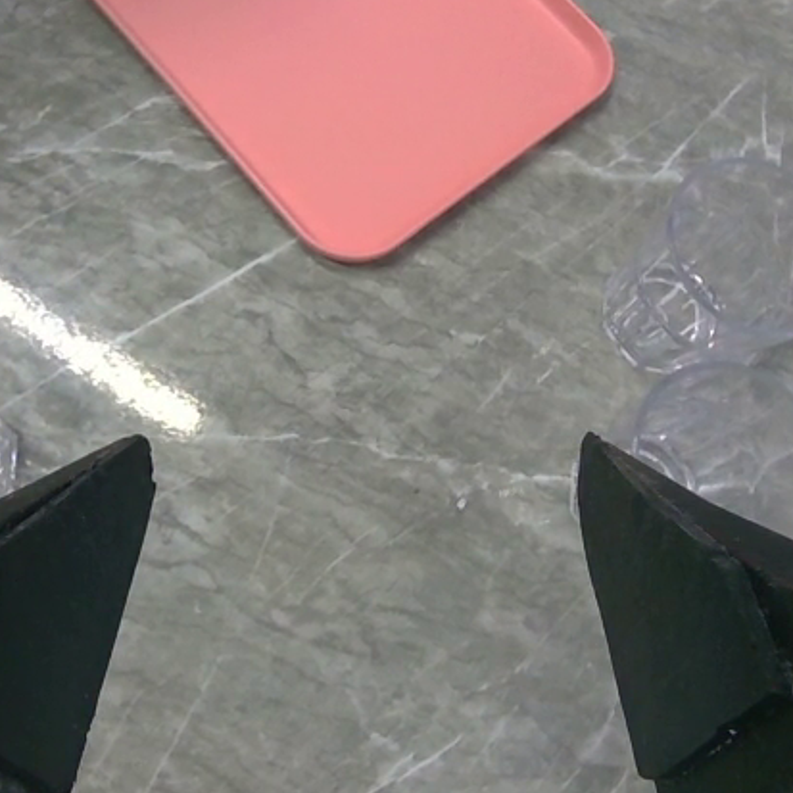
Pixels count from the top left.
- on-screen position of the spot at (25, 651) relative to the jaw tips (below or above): Below.
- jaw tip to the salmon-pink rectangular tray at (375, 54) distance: 33.0 centimeters.
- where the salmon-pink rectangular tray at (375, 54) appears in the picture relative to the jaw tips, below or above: Above.
